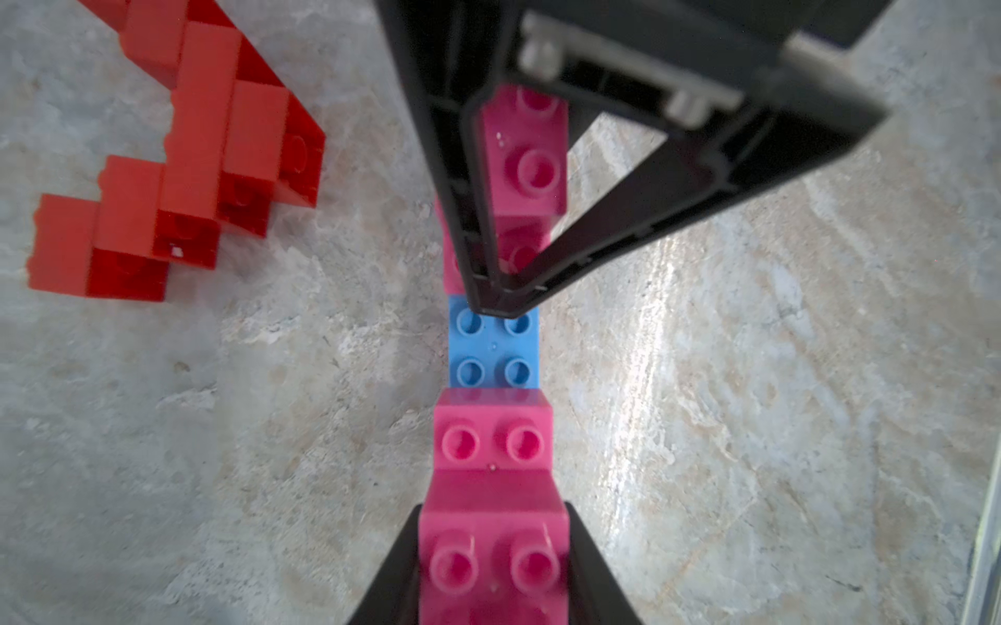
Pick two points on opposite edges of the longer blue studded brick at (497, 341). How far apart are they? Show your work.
True span ≈ 3.0 cm
Edge pixels: (449, 341), (538, 341)
Span in the image = 538 − 449 = 89 px
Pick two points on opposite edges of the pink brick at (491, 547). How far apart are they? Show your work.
True span ≈ 3.1 cm
Edge pixels: (419, 547), (569, 547)
Span in the image = 569 − 419 = 150 px
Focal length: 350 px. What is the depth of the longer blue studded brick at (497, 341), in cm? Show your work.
Depth = focal length × true span / span in the image = 350 × 3.0 / 89 = 11.8 cm
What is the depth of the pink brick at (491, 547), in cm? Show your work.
Depth = focal length × true span / span in the image = 350 × 3.1 / 150 = 7.2 cm
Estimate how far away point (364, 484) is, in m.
0.156
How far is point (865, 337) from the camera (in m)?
0.169
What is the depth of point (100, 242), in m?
0.120
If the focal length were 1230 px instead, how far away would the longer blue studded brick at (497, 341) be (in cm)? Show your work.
Depth = focal length × true span / span in the image = 1230 × 3.0 / 89 = 41.5 cm
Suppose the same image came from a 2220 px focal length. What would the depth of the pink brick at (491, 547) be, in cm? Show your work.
Depth = focal length × true span / span in the image = 2220 × 3.1 / 150 = 45.9 cm
